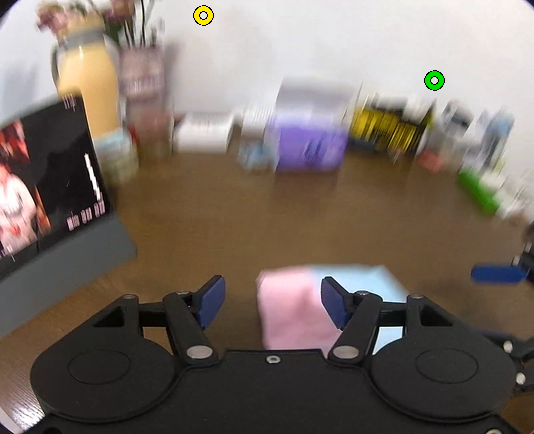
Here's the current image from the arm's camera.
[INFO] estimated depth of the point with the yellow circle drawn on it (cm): 49.6
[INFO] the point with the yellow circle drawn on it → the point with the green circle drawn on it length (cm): 68.1
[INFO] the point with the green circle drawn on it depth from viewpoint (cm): 52.8
